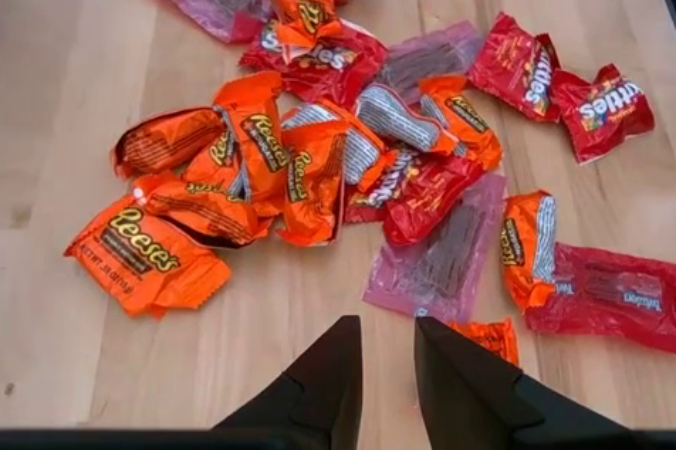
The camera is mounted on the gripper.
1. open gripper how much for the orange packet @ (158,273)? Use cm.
4.5
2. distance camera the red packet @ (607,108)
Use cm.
31.9
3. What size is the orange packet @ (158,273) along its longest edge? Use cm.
7.0
